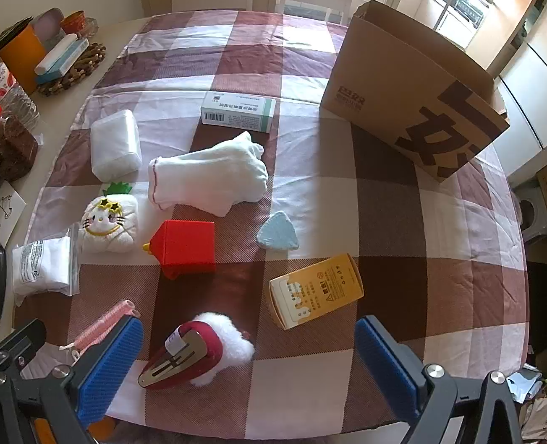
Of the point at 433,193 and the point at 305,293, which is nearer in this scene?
the point at 305,293

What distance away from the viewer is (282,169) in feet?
1.020

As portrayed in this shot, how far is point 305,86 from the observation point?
0.376 metres

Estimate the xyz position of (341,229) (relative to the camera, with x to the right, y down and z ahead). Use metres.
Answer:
(0.079, 0.008, 0.294)

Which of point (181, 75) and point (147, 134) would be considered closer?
point (147, 134)

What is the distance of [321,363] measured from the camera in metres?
0.238

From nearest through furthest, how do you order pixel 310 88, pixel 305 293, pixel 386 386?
pixel 386 386 → pixel 305 293 → pixel 310 88

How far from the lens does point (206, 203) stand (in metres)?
0.259

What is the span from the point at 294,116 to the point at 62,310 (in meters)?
0.394

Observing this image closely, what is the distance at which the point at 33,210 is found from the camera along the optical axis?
0.245 metres

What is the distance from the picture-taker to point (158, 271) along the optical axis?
247 millimetres

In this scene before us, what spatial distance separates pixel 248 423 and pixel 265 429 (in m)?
0.021

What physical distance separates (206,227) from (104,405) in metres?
0.175

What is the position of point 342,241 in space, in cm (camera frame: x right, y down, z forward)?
(7.9, 2.1, 28.9)

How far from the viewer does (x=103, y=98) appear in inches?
12.77

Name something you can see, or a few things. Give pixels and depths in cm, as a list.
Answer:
- red furry hair clip (190,353): 18.5 cm
- red box (186,248): 21.1 cm
- brown paper bag (412,105): 26.8 cm
- yellow box (316,290): 21.8 cm
- blue triangle (278,233): 25.6 cm
- green-white box (238,112): 29.8 cm

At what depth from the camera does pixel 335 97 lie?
333mm

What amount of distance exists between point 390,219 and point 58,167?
0.467 metres
